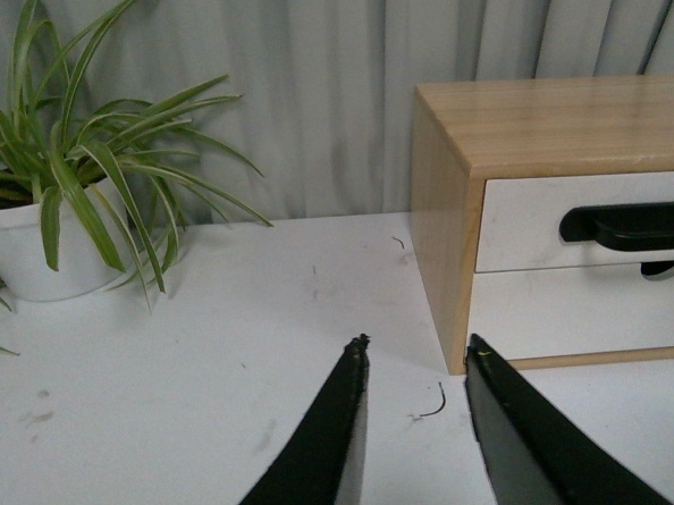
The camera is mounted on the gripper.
How far left or right should I steer the arm to line up with the drawer seen at (522, 221) in cm? right 10.8 centimetres
40 centimetres forward along the gripper axis — would that still leave it short of the drawer seen at (522, 221)? no
